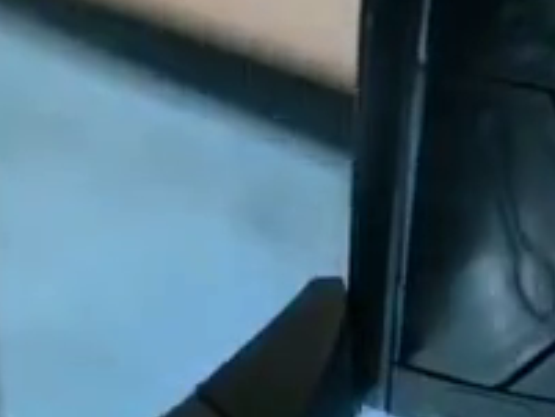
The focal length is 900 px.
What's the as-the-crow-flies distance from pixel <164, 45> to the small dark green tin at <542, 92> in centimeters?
26.6 centimeters
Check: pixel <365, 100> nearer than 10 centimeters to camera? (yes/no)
yes
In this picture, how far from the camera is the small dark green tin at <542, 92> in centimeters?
7.3 centimeters
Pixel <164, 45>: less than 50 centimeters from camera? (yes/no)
yes
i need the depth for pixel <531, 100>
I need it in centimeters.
7.4 centimeters
